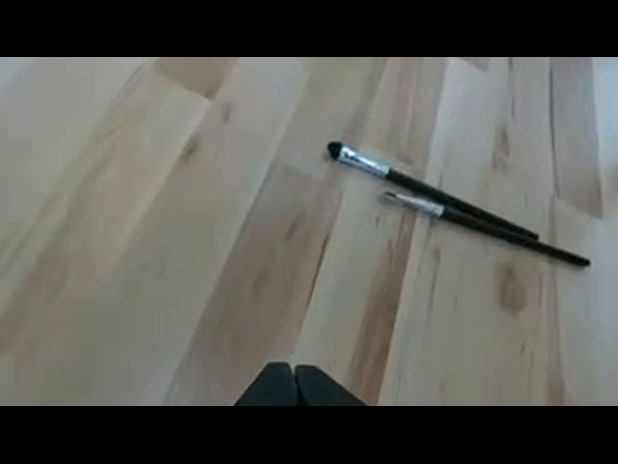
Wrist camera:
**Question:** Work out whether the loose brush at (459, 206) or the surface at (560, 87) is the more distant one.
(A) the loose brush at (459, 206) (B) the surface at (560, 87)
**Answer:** B

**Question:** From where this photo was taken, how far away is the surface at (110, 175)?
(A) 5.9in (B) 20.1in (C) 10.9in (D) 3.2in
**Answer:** C

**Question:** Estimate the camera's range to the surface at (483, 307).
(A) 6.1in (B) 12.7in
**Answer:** B

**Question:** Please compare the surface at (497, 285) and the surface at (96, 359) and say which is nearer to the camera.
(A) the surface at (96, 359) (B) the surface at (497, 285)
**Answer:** A

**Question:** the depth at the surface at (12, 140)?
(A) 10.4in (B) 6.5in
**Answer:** A

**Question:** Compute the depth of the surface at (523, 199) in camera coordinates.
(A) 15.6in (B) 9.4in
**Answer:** A

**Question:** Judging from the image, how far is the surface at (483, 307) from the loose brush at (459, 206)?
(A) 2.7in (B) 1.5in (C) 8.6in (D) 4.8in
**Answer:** A

